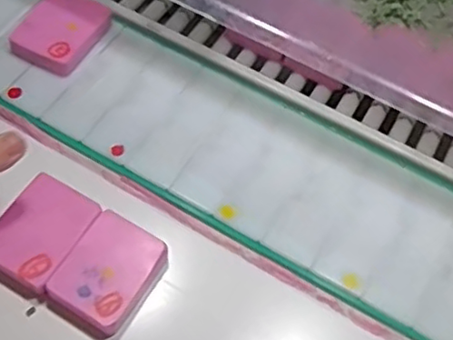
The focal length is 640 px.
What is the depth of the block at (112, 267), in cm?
42.3
